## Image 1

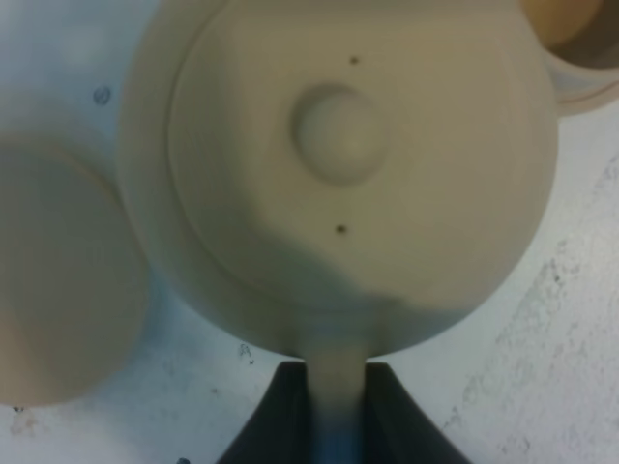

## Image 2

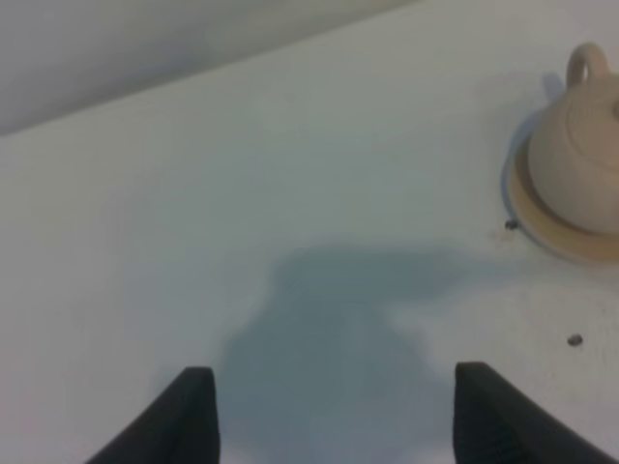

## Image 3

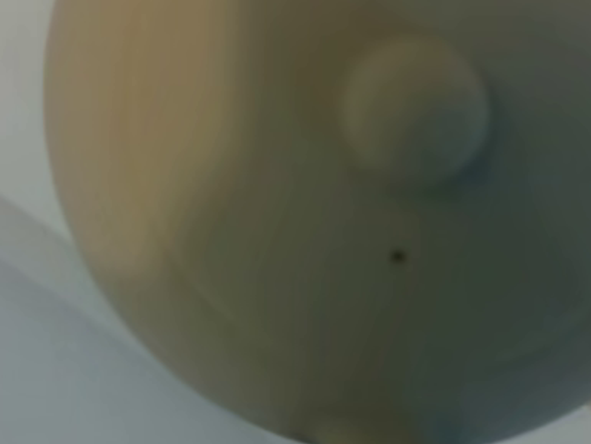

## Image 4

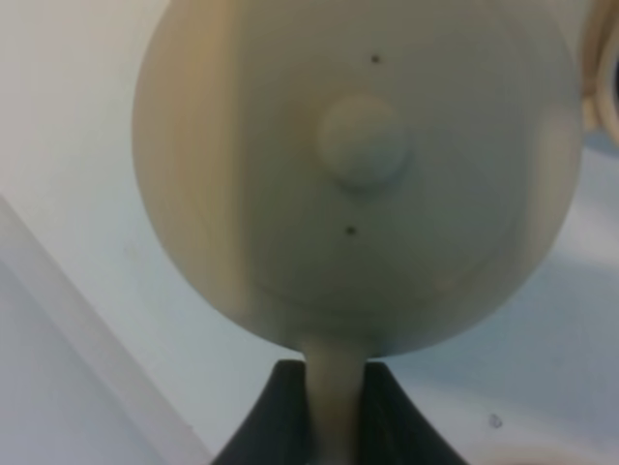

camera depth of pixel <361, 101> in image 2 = 44 cm
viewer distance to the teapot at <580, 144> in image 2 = 31 cm
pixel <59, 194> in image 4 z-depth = 32 cm
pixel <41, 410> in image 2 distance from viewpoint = 36 cm
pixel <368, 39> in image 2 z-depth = 47 cm
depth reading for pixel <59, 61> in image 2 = 48 cm
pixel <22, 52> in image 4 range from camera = 28 cm
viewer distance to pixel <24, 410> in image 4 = 34 cm
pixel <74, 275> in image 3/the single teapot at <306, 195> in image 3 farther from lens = Pixel <74, 275> in image 3
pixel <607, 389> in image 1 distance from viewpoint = 23 cm
